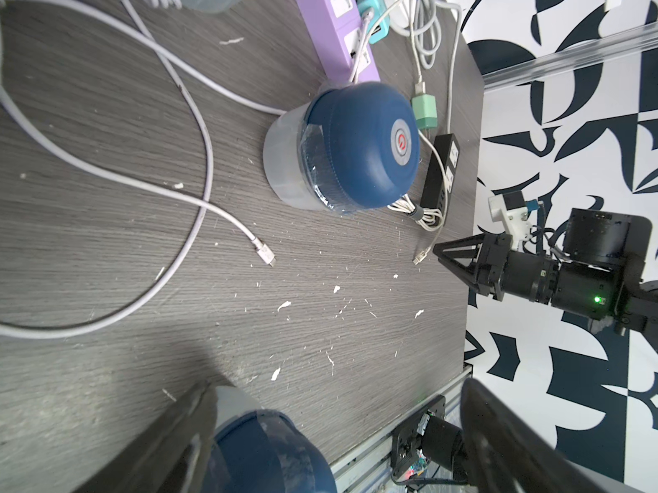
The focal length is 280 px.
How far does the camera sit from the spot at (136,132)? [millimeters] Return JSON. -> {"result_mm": 174}
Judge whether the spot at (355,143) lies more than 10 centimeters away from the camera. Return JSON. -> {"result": true}
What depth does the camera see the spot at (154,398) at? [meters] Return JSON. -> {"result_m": 0.19}
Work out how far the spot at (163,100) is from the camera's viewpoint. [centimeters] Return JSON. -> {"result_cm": 18}
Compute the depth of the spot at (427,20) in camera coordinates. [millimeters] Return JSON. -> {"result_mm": 434}
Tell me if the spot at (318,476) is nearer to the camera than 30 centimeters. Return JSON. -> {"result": true}
